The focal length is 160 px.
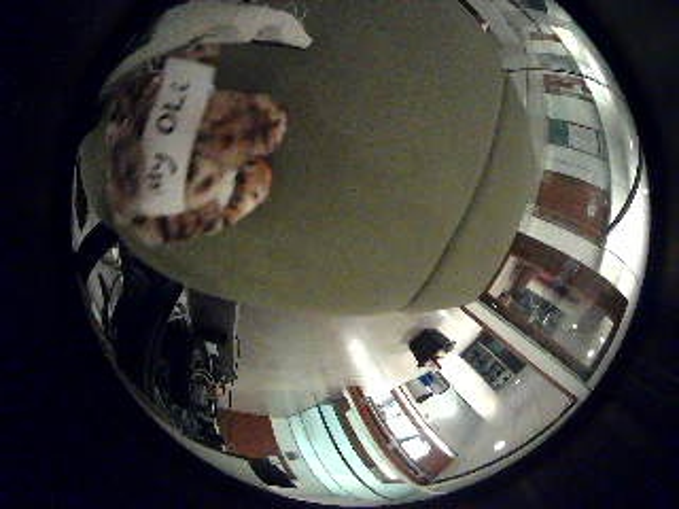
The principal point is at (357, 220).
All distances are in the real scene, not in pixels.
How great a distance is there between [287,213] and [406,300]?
0.272m

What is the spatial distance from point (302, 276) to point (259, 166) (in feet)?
0.421

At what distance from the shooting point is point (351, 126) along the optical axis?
0.136 m

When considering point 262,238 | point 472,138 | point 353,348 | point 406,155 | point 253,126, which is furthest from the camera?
point 353,348

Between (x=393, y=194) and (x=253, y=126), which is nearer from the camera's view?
(x=253, y=126)

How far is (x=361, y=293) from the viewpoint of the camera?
0.222m

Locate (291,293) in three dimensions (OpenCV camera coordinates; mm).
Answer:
(-83, 94, 174)

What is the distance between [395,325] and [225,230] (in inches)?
58.29

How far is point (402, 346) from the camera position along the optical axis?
144.0cm

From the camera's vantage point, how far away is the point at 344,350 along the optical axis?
3.491ft

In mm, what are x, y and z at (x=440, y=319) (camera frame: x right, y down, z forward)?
(948, 1215, 1558)

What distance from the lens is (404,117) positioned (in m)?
0.153

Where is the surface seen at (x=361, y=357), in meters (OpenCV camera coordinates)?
(0.015, 1.353, 1.212)

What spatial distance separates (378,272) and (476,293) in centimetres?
58.8

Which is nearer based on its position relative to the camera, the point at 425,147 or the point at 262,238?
the point at 262,238

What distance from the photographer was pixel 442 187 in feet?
0.697

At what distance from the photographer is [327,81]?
4.42 inches

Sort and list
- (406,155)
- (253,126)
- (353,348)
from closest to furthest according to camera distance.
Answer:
(253,126), (406,155), (353,348)

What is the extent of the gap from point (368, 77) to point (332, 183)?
11.2 centimetres

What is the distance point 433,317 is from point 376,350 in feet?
2.306

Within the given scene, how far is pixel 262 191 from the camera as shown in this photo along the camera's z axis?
99 millimetres

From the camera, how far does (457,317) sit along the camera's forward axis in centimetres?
179.9

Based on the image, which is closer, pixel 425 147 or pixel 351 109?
pixel 351 109
